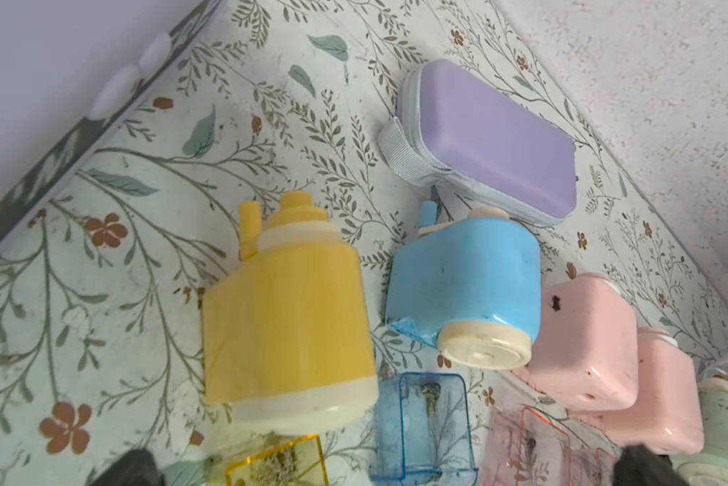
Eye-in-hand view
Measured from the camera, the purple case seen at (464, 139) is 304 mm away.
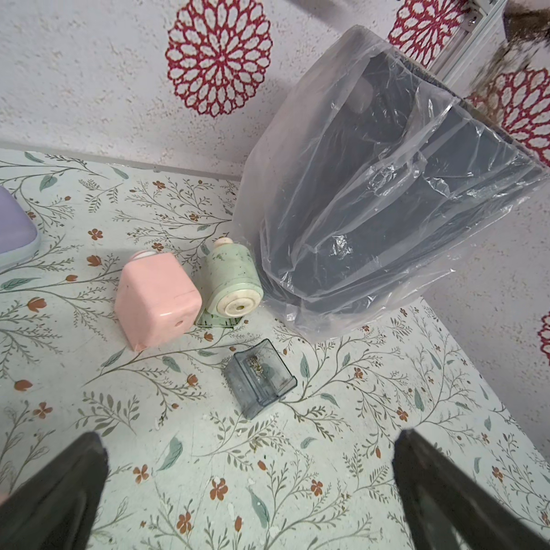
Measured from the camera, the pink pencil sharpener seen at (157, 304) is 259 mm away.
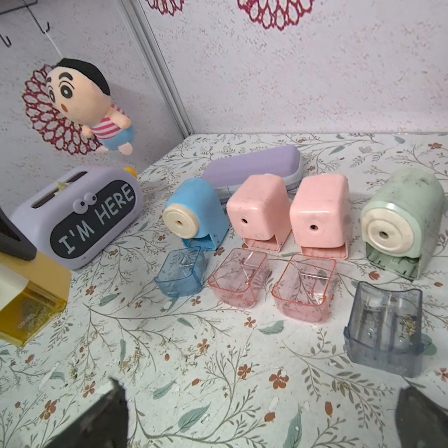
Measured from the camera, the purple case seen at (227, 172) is 465 mm away.
